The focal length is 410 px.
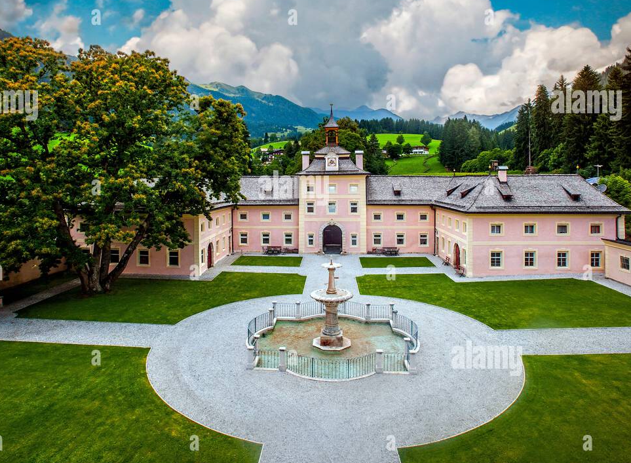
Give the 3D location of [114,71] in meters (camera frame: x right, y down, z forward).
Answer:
(-12.51, -10.00, 24.63)

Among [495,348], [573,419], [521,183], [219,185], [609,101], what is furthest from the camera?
[609,101]

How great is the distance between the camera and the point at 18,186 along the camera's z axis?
21.6 meters

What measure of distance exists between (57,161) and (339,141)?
50.0 m

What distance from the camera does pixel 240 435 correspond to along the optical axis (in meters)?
12.8

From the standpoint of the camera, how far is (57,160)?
73.1 feet

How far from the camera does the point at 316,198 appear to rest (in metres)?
43.7

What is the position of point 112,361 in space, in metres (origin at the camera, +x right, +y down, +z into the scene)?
(-9.07, 5.76, 18.02)

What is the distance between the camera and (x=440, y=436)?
1303 cm

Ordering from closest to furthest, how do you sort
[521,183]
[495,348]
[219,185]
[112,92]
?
[495,348] → [112,92] → [219,185] → [521,183]

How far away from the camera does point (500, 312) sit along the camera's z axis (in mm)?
25265

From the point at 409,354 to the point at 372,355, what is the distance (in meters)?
1.69

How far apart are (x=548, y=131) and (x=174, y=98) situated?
2832 inches

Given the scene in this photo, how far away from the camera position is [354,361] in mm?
17883

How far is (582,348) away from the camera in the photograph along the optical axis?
1993 centimetres

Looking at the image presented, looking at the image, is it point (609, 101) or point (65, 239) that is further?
point (609, 101)

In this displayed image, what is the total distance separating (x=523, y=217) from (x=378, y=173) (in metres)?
42.4

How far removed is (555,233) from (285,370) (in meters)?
27.8

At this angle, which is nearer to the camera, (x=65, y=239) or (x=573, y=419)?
(x=573, y=419)

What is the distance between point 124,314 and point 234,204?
65.8ft

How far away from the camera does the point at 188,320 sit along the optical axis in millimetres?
23445

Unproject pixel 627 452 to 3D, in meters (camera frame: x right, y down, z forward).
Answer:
(8.80, 6.26, 12.38)

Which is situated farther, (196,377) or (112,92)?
(112,92)
